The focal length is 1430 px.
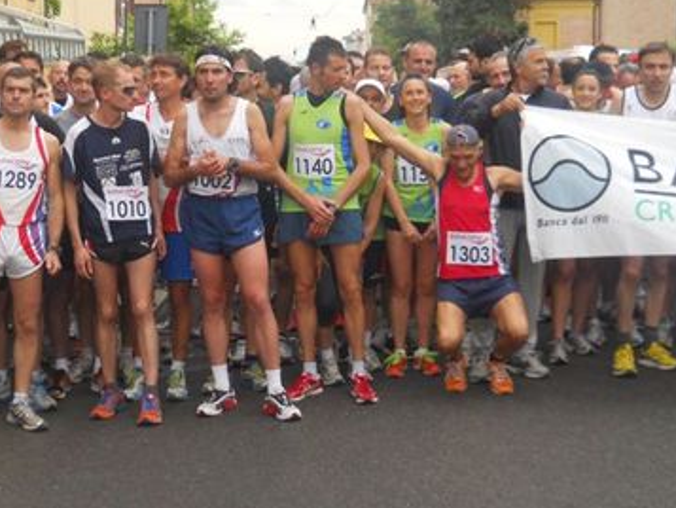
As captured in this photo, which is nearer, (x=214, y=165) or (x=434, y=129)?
(x=214, y=165)

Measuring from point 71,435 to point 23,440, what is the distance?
0.93ft

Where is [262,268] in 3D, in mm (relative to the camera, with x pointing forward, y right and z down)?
(8267, -437, 82)

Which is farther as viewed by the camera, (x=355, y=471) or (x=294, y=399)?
(x=294, y=399)

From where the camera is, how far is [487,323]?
9.16 metres

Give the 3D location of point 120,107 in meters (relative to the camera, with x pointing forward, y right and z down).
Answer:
(8.02, -1.23, -0.83)

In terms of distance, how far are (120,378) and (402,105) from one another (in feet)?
8.60

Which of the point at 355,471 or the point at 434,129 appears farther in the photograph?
the point at 434,129

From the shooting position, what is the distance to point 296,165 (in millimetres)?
8616

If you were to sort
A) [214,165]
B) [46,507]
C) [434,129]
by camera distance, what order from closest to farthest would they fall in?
1. [46,507]
2. [214,165]
3. [434,129]

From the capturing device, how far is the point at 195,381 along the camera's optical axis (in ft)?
30.6

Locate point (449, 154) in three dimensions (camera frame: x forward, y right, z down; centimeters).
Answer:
(888, 69, -61)

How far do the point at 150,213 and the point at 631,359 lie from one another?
330 centimetres

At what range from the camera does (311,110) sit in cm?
863

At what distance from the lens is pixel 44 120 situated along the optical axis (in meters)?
8.65

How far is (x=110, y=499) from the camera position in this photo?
6500mm

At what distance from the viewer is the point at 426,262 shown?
954 cm

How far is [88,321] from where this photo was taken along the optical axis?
30.5ft

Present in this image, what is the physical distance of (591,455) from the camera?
733 centimetres

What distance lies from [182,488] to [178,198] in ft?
8.40

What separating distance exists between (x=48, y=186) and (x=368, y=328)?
119 inches

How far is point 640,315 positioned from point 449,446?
4204mm

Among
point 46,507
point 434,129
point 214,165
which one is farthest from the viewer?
point 434,129
